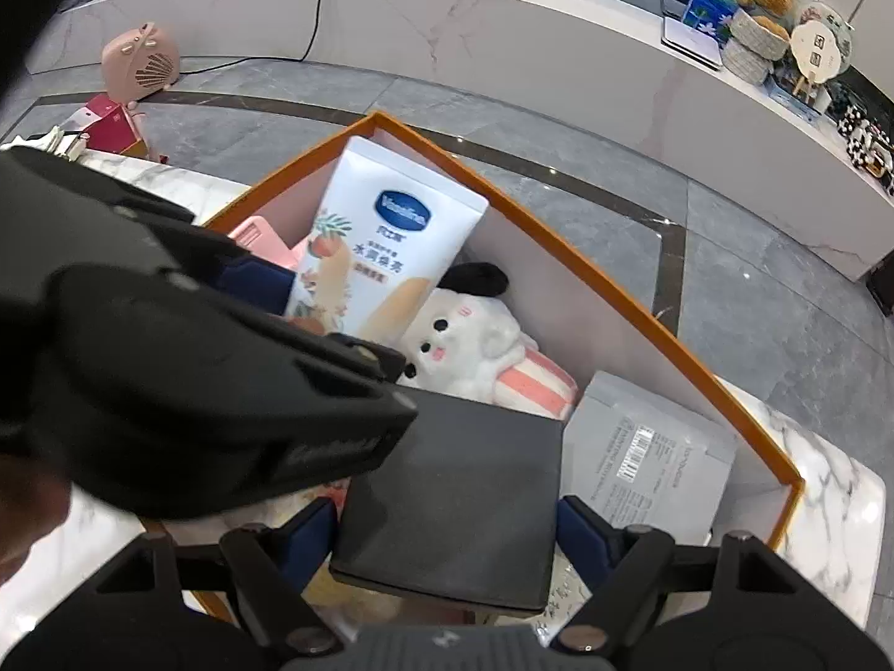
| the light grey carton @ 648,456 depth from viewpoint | 7.6 in |
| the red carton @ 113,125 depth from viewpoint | 20.7 in |
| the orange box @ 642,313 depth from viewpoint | 7.3 in |
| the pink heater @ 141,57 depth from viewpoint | 31.5 in |
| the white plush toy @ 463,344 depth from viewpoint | 8.7 in |
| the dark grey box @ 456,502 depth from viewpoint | 5.0 in |
